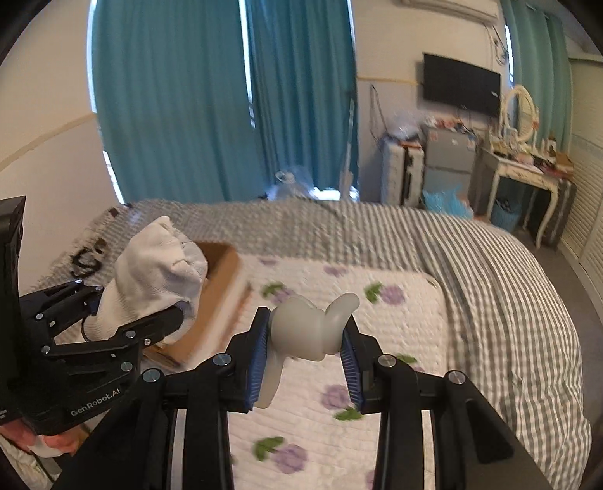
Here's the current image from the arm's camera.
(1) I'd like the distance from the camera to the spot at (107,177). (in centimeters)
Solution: approximately 74.0 centimetres
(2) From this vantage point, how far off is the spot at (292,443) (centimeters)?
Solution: approximately 23.0 centimetres
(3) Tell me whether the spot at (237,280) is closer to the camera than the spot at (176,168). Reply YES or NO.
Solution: YES
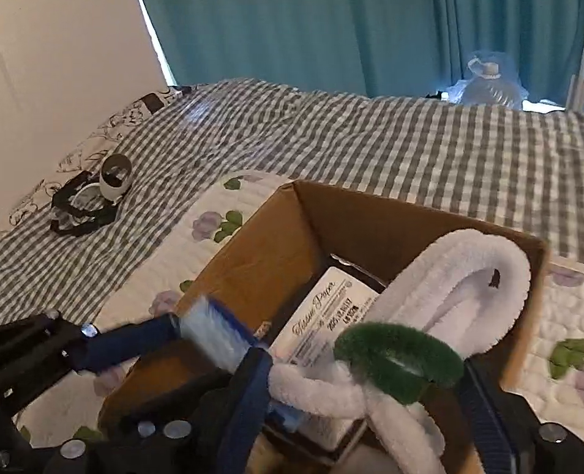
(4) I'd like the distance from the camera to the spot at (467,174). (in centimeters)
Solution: approximately 35.9 centimetres
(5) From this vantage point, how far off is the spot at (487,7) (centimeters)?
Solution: approximately 149.6 centimetres
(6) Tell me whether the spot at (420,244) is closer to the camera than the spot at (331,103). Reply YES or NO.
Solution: YES
